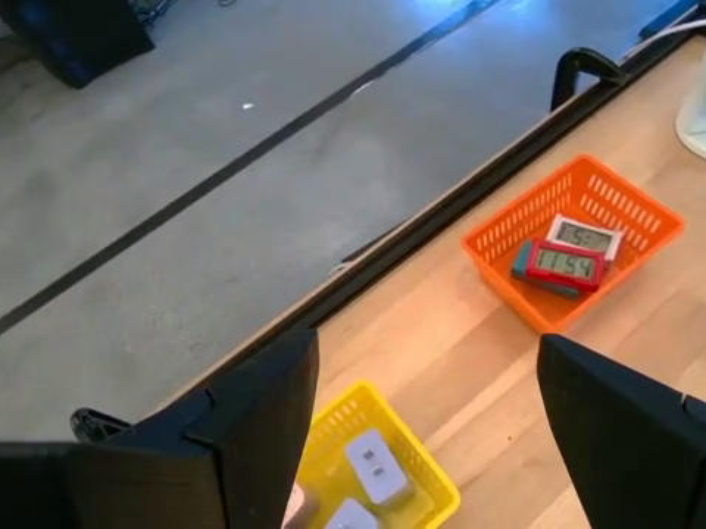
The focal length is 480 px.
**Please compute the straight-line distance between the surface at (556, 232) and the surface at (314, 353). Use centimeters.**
39.6 centimeters.

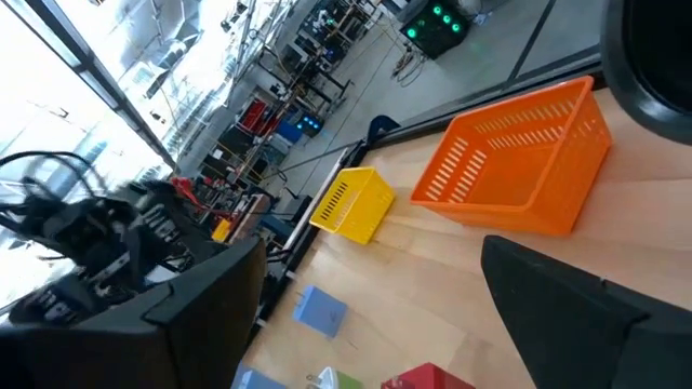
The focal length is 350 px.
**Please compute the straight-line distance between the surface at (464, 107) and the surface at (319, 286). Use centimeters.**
35.1 centimeters.

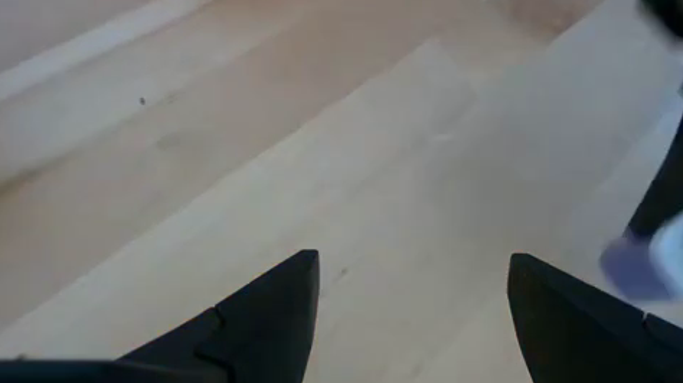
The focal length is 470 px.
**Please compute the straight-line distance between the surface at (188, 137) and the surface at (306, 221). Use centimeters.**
7.1 centimeters.

